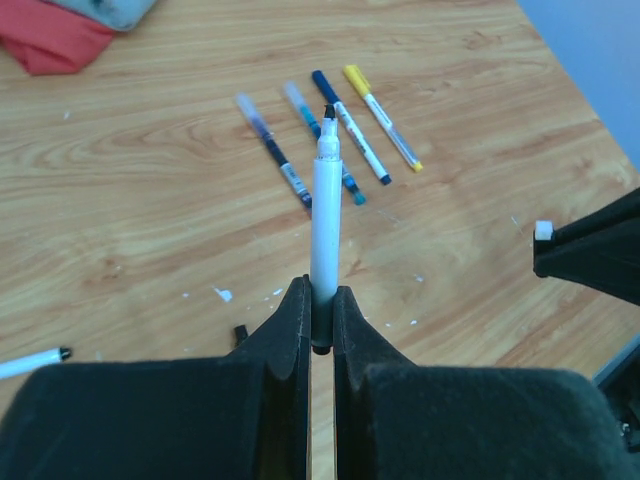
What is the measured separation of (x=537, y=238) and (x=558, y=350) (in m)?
0.214

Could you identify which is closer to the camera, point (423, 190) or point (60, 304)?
point (60, 304)

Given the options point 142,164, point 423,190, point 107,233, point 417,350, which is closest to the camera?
point 107,233

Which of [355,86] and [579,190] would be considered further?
[579,190]

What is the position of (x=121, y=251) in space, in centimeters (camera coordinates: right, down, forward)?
(-15.0, 0.6, 28.5)

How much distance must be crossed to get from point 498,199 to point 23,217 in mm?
447

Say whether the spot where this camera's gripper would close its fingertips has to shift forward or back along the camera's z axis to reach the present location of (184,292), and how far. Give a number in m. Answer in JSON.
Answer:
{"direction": "forward", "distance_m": 0.141}

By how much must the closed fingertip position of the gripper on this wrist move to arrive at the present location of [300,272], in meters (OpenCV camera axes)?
(-0.021, 0.006, 0.179)

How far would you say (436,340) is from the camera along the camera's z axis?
0.349 meters

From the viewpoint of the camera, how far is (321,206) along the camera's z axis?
0.122m

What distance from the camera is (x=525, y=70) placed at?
1.872 feet

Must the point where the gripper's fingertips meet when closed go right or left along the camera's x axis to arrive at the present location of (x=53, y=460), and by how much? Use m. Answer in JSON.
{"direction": "left", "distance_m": 0.020}

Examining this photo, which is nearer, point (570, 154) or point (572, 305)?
point (572, 305)

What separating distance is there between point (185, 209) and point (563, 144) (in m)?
0.505

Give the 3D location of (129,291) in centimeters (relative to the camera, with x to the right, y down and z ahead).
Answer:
(-14.1, 3.4, 27.8)

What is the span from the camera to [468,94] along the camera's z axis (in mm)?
500

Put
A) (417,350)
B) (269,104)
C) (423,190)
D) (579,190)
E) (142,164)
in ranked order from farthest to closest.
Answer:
(579,190)
(423,190)
(269,104)
(417,350)
(142,164)

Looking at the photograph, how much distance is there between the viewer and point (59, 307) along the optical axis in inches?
10.19

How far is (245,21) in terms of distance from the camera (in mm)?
411

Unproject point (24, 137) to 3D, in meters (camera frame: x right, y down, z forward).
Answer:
(-0.227, -0.080, 0.291)

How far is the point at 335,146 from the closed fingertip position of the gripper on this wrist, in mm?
58

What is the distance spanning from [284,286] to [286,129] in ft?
0.514

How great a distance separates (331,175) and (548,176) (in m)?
0.476

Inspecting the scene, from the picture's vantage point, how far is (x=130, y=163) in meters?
0.312

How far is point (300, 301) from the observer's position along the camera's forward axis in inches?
4.68

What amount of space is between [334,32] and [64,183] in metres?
0.332

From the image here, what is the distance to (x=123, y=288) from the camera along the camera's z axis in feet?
0.907
